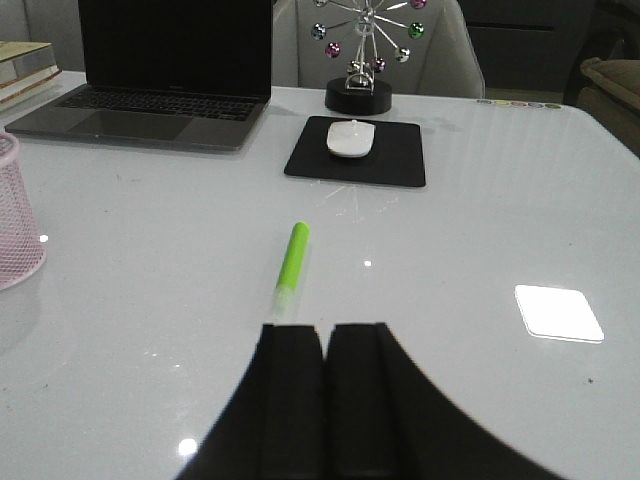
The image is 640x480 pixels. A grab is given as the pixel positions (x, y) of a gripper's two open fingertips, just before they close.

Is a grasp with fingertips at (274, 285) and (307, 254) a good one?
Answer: No

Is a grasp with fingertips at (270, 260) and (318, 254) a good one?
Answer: Yes

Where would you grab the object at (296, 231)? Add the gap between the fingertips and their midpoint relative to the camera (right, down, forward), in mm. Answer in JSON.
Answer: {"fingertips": [[272, 257], [316, 262]], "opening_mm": 38, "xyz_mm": [-19, 27, 422]}

